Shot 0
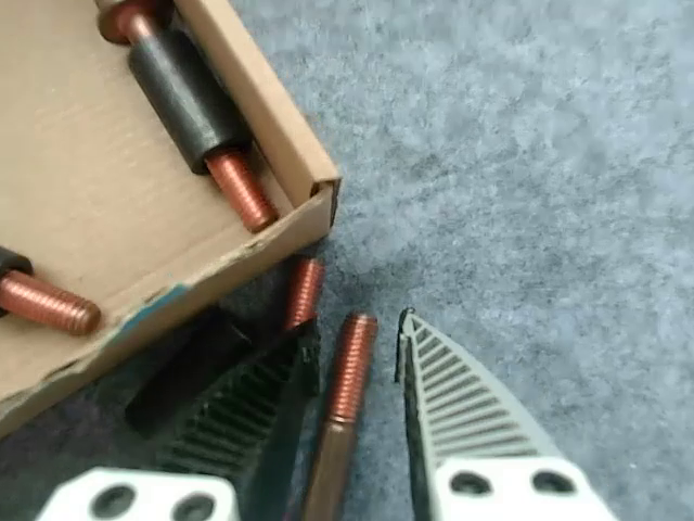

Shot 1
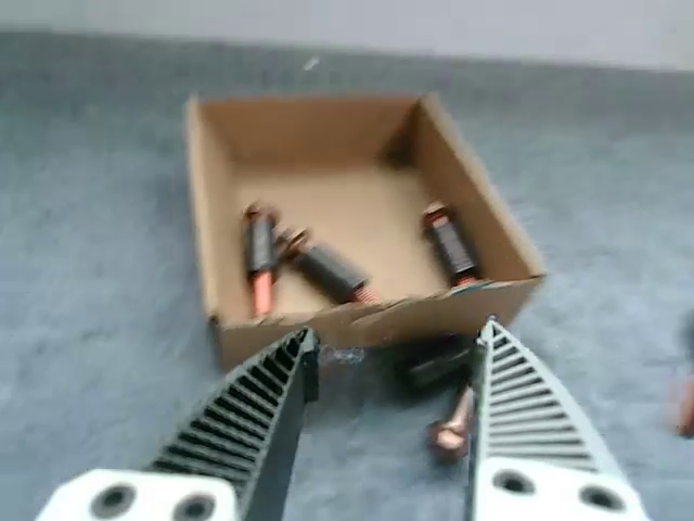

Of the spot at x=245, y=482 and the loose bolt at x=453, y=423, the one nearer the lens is the spot at x=245, y=482.
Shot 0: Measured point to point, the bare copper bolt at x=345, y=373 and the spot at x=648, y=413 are 0.085 m apart.
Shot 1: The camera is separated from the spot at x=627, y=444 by 0.232 m.
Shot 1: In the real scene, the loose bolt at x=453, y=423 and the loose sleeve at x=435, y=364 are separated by 0.028 m, point to point.
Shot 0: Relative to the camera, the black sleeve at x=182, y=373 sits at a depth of 0.120 m.
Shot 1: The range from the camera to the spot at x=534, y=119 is 0.413 m.
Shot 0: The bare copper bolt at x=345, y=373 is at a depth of 0.129 m.
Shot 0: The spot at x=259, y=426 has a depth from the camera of 0.092 m.
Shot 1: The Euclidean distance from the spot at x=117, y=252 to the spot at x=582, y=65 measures 0.463 m.
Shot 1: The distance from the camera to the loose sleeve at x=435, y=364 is 0.232 m.
